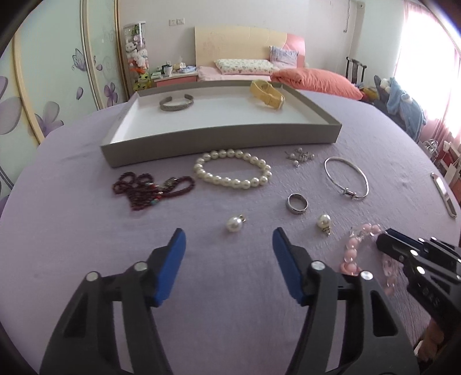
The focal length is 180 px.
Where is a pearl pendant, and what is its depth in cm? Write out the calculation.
Location: (234, 224)
Endpoints: (226, 226), (244, 221)
Size in the image = sqrt((244 - 226)**2 + (226 - 221)**2) = 19 px
Real size ~ 1.5 cm
Distance = focal length * real size / size in the image = 180 * 1.5 / 19 = 14.2 cm
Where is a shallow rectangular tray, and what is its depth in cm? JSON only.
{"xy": [224, 117], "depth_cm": 26.5}
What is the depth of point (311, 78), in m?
1.017
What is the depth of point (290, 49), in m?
1.713
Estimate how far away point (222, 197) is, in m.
0.164
